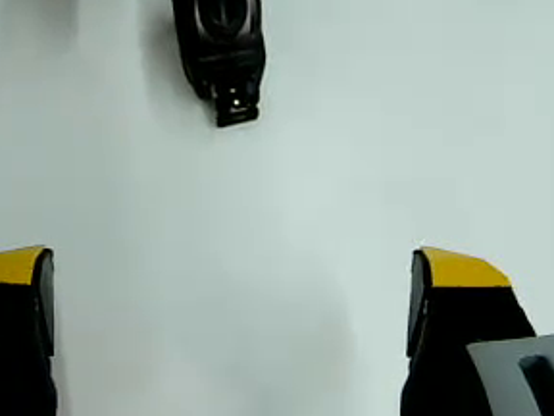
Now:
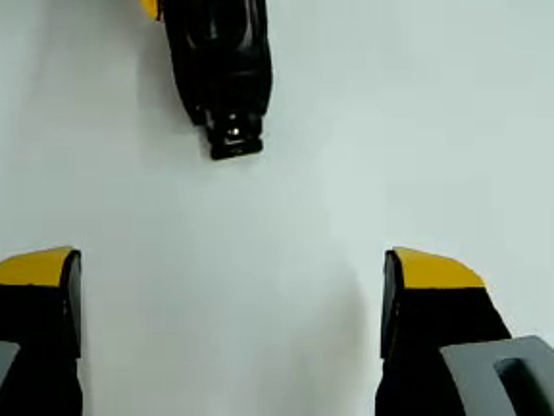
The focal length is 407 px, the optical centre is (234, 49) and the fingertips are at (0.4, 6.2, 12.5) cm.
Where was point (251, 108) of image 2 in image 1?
[249, 80]
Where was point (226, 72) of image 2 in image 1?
[227, 52]
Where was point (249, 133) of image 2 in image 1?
[249, 102]
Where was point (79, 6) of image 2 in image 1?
[79, 0]
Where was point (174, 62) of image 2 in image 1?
[180, 46]
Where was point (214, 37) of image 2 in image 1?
[224, 23]
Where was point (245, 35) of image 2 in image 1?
[245, 22]
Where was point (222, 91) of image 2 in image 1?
[223, 66]
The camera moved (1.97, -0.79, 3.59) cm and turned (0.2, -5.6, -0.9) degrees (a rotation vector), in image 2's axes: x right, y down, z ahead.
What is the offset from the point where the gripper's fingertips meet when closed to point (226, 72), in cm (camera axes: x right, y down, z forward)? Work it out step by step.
In image 1: (227, 52)
Lens distortion: small
Corrected for the turn = (227, 52) rotated by (-0.2, 5.6, 0.9) degrees = (267, 54)
Shift in x = 267 − 226 = 41 px
Pixels from centre = 267 − 234 = 33 px
Depth = (focal length × move right − pixels from centre × move ahead) ÷ shift = (407 × 1.97 − 33 × 3.59) ÷ 41 = (801.79 − 118.47) ÷ 41 = 683.32 ÷ 41 = 16.7 cm
Right of the camera = (x − centre x) × depth ÷ focal length = (226 − 234) × 16.7 ÷ 407 = -0.3 cm
Down from the camera = (y − centre y) × depth ÷ focal length = (72 − 49) × 16.7 ÷ 407 = 0.9 cm
Offset = (right, down, depth) − fingertips = (-0.3, 0.9, 16.7) − (0.4, 6.2, 12.5) = (-0.7, -5.3, 4.2) cm
Between the fingers? no
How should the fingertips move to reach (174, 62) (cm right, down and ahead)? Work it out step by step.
In image 1: (180, 46)
Lens distortion: small
Corrected for the turn = (180, 46) rotated by (-0.2, 5.6, 0.9) degrees = (220, 47)
Shift in x = 220 − 174 = 46 px
Pixels from centre = 220 − 234 = -14 px
Depth = (focal length × move right − pixels from centre × move ahead) ÷ shift = (407 × 1.97 − (-14) × 3.59) ÷ 46 = (801.79 − (-50.26)) ÷ 46 = 852.05 ÷ 46 = 18.5 cm
Right of the camera = (x − centre x) × depth ÷ focal length = (174 − 234) × 18.5 ÷ 407 = -2.7 cm
Down from the camera = (y − centre y) × depth ÷ focal length = (62 − 49) × 18.5 ÷ 407 = 0.6 cm
Offset = (right, down, depth) − fingertips = (-2.7, 0.6, 18.5) − (0.4, 6.2, 12.5) = (-3.1, -5.6, 6.0) cm
Between the fingers? no
